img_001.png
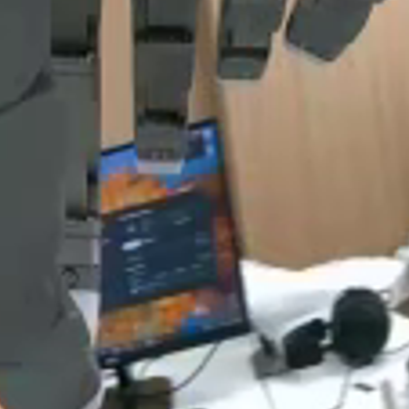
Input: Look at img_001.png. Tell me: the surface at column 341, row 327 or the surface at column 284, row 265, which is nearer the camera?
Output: The surface at column 341, row 327
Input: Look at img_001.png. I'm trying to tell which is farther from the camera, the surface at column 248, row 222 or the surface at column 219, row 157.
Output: The surface at column 248, row 222
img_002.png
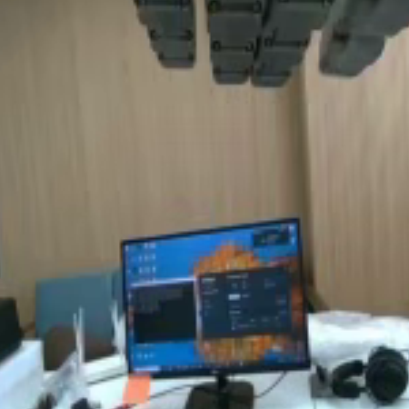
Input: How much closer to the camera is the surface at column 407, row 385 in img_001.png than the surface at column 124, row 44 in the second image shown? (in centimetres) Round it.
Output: 193 centimeters
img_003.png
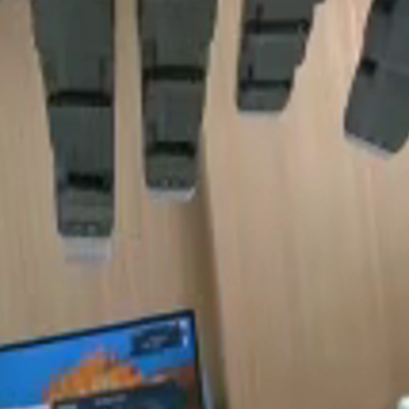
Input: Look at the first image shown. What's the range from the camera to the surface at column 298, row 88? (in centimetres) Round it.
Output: 255 centimeters
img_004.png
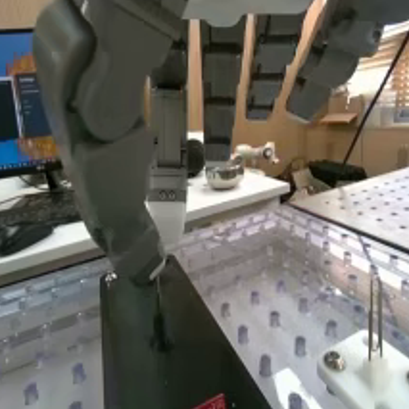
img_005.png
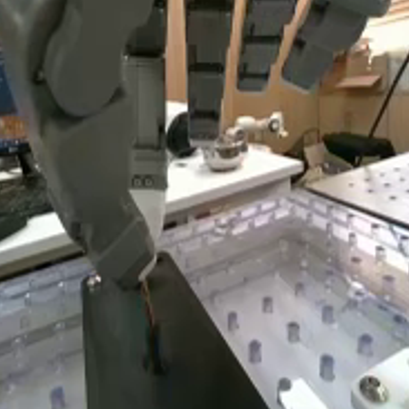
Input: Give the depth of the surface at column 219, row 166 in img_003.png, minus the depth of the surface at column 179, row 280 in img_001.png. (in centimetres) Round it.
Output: 168 centimeters
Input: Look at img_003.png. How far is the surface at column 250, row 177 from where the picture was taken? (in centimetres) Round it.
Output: 266 centimeters
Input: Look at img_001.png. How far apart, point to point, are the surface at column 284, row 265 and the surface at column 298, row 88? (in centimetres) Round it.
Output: 67 centimeters
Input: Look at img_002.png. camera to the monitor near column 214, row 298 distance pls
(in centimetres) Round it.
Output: 109 centimeters
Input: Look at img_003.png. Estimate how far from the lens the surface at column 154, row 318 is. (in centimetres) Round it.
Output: 105 centimeters
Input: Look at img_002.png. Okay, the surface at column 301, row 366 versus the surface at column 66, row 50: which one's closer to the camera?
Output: The surface at column 301, row 366
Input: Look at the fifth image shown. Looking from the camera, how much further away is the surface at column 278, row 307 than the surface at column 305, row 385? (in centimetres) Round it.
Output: 5 centimeters
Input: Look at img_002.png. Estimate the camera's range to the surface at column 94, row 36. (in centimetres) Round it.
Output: 279 centimeters
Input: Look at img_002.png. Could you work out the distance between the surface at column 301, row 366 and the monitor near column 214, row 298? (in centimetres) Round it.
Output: 29 centimeters
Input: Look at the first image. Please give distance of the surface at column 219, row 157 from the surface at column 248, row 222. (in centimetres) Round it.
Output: 155 centimeters
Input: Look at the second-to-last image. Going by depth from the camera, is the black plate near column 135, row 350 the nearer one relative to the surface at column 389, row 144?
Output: Yes
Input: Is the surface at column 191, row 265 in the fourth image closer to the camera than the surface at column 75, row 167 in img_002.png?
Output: Yes
